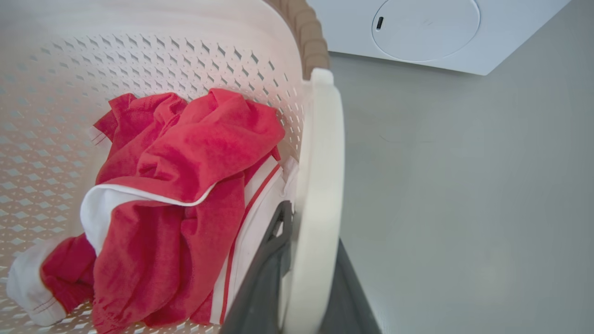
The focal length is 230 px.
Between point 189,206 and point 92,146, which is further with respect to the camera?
point 92,146

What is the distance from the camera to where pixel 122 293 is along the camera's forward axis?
139 mm

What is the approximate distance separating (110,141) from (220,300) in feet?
0.642

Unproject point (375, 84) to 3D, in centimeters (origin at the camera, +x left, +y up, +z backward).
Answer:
(-7.9, 8.5, -23.2)

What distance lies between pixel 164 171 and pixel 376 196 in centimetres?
17.4

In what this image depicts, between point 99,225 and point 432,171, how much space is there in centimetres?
25.8

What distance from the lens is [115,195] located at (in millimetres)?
133

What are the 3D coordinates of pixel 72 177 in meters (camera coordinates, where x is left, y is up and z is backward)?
(0.218, -0.009, -0.213)

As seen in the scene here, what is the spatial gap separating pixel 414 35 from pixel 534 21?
90 mm

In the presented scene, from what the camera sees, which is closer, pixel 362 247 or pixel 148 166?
pixel 148 166

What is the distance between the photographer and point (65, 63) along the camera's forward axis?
17.4cm

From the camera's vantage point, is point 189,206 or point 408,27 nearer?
point 189,206

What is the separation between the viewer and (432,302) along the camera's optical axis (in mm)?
191

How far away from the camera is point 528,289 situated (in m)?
0.180

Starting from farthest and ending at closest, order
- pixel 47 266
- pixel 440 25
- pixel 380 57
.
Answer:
pixel 380 57 > pixel 440 25 > pixel 47 266

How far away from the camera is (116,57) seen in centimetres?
16.8

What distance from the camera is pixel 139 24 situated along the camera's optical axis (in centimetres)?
13.8

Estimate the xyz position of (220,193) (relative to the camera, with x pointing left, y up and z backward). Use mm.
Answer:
(51, -17, -151)

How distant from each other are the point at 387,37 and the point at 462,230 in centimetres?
18.8

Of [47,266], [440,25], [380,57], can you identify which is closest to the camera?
[47,266]

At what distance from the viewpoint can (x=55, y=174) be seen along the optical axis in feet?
0.660

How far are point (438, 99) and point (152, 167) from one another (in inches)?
9.87

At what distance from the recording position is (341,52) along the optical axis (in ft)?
0.799
